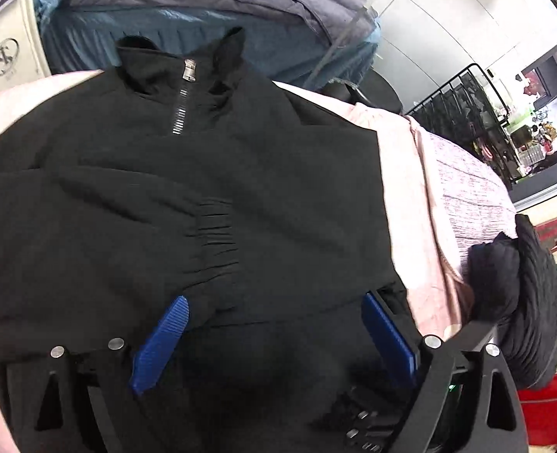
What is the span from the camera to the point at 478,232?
28.8 cm

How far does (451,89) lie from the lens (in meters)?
0.73

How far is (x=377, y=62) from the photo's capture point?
2.950ft

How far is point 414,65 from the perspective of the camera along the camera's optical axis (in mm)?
816

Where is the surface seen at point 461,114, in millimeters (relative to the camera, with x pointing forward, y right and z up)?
(645, 720, 433)

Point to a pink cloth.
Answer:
[411, 183]

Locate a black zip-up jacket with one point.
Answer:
(214, 168)

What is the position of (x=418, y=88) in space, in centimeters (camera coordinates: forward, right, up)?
(90.8, 71.8, 70.0)

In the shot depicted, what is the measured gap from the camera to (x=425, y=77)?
83.8 centimetres

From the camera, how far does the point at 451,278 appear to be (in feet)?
0.77

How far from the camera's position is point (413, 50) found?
748 millimetres

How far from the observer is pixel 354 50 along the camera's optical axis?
0.48 metres

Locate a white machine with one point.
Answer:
[0, 56]

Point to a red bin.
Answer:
[550,416]
